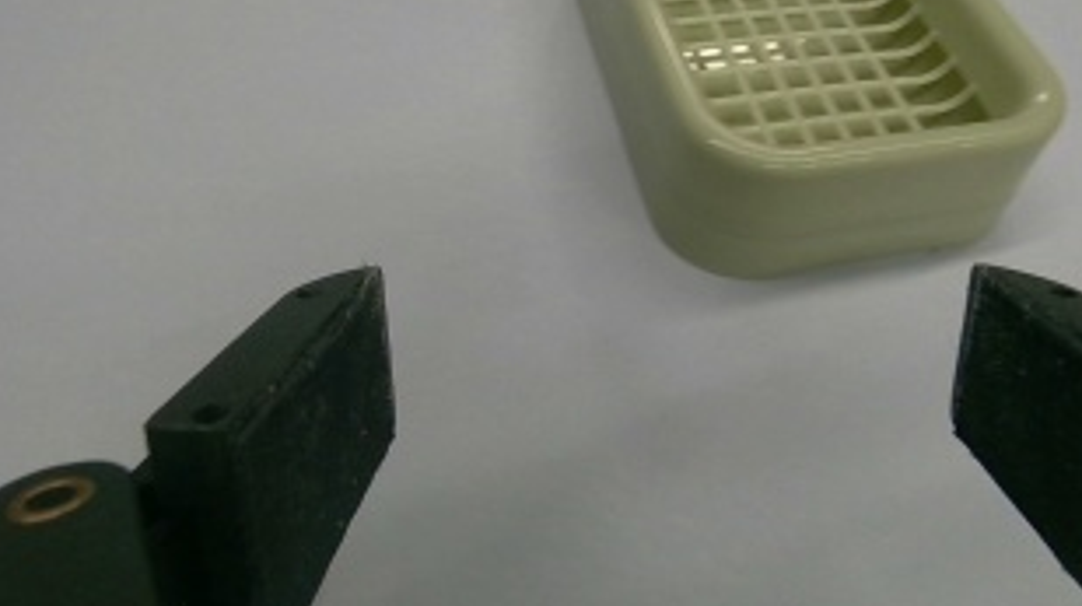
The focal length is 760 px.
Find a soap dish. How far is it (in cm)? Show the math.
Position in the image: (835, 85)
Edge pixels: (606, 78), (1003, 10)
Span in pixels = sqrt((1003 - 606)^2 + (78 - 10)^2) = 403 px
True span: about 9.2 cm
Distance from the camera = focal length * true span / span in pixels = 760 * 9.2 / 403 = 17.3 cm
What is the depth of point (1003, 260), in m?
0.171
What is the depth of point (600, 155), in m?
0.183
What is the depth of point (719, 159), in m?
0.144
